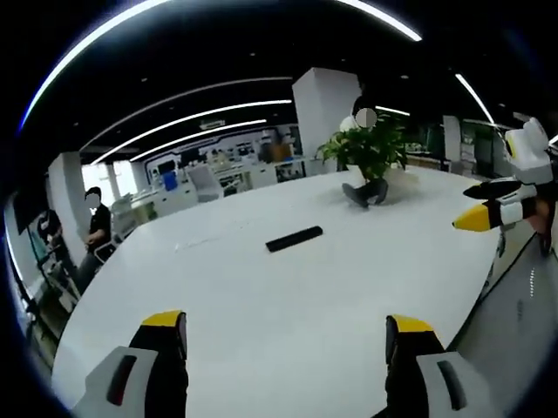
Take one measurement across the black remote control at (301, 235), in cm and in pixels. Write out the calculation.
Real size: about 15.2 cm
Opposite edges: (266, 248), (322, 229)
Size in pixels = sqrt((322 - 266)^2 + (248 - 229)^2) = 59 px
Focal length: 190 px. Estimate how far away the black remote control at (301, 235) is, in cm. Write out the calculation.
Depth = focal length * real size / size in pixels = 190 * 15.2 / 59 = 48.9 cm
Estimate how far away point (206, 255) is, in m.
0.465
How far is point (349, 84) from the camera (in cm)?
236.4
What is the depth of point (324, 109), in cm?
249.1
